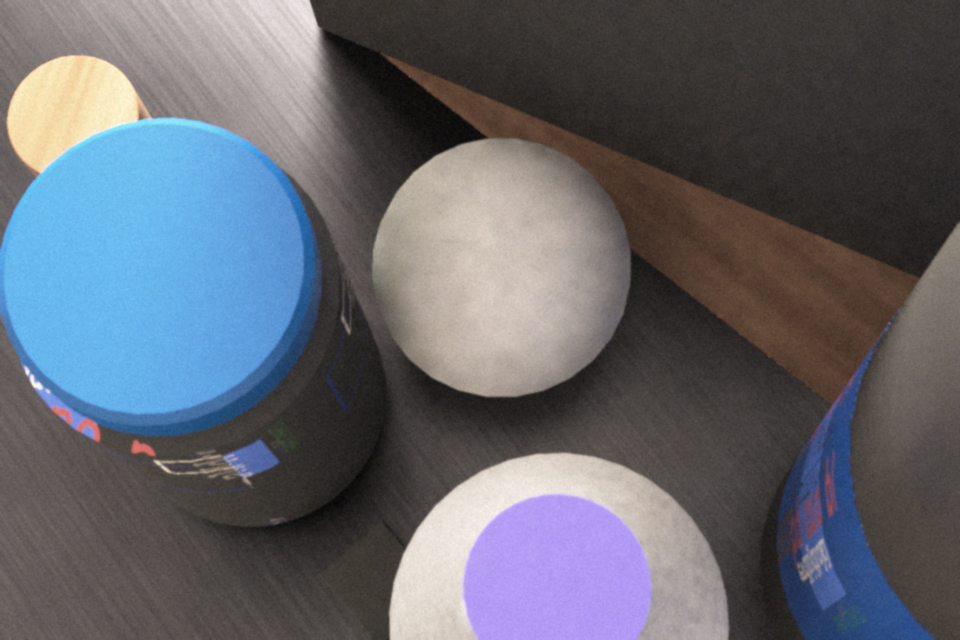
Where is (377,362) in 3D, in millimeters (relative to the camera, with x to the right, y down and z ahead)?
(-26, 11, 462)

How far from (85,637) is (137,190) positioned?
158mm

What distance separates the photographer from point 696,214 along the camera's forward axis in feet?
1.636

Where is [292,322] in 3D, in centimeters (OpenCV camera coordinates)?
(-3.8, 0.1, 36.2)

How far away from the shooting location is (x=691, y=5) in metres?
0.396

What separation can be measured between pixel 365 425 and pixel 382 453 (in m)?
0.032

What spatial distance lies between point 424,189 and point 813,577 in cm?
13.6

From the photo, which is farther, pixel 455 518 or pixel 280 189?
pixel 280 189

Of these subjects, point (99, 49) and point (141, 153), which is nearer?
point (141, 153)

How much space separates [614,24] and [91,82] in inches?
5.07

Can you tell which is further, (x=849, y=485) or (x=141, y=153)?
(x=141, y=153)

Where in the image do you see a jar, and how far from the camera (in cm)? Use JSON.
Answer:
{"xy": [194, 320], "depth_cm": 36.3}

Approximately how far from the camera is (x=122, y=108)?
17.24 inches

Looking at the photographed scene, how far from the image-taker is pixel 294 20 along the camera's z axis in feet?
1.706

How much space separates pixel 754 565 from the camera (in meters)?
0.474

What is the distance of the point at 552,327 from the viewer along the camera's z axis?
1.430 feet

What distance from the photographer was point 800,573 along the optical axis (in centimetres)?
40.1

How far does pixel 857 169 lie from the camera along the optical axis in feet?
1.444
